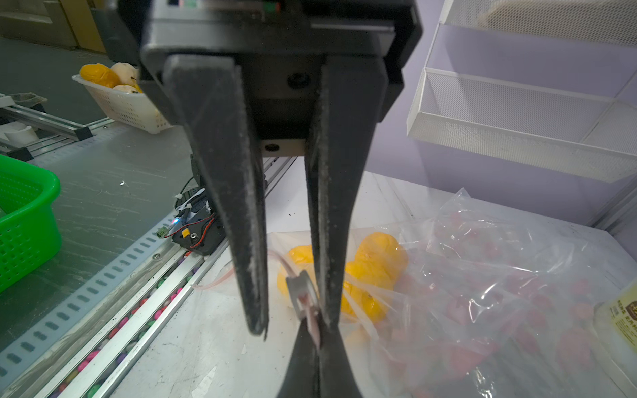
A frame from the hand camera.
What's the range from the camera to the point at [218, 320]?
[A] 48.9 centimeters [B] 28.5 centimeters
B
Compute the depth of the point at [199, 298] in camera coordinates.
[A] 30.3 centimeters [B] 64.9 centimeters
A
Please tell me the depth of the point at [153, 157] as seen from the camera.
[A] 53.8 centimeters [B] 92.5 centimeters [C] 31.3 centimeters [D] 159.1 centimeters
A
